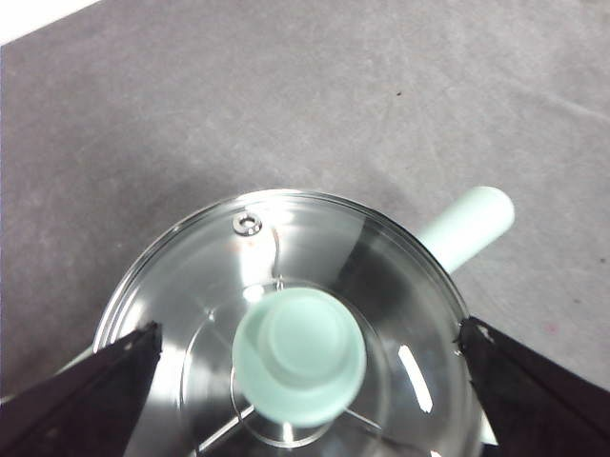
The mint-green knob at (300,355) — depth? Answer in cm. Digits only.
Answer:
13.9
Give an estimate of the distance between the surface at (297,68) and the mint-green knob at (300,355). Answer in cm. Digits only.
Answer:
37.1
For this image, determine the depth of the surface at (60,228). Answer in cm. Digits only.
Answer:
34.2
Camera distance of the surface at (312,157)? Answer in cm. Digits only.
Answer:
40.0
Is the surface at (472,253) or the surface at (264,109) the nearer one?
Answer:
surface at (472,253)
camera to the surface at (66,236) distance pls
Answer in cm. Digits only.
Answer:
34.0
